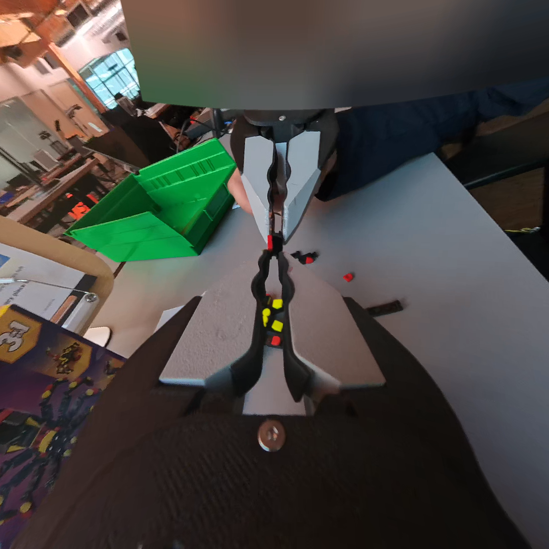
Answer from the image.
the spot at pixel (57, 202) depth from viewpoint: 158 centimeters.
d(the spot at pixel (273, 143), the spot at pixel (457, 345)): 21 centimeters.
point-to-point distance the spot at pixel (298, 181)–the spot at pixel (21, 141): 784 centimeters.
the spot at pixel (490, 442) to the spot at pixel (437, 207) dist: 21 centimeters.
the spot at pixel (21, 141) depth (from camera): 499 centimeters.
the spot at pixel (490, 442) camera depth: 13 centimeters.
